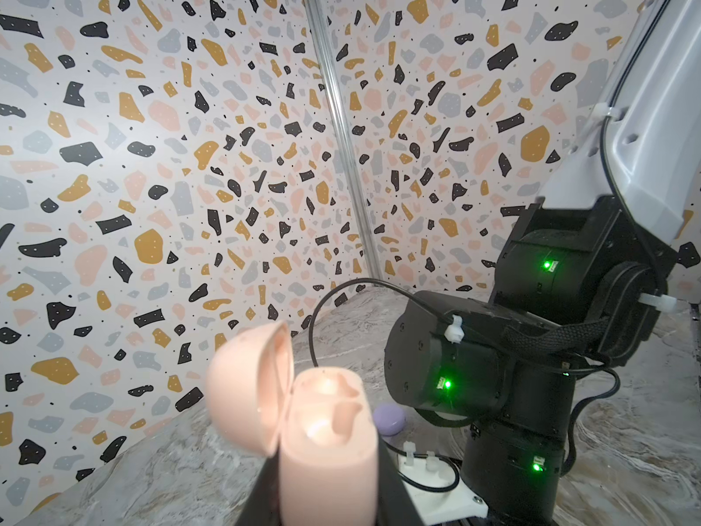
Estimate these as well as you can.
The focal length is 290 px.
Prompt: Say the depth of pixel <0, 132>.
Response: approx. 16.9 inches

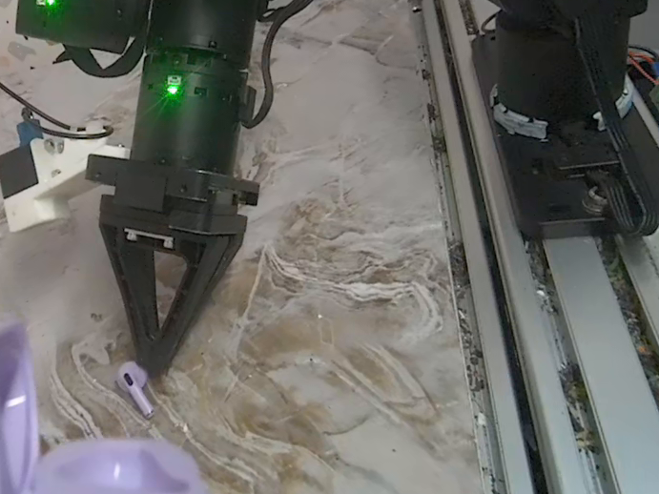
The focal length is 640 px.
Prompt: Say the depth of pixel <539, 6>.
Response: approx. 14.3 inches

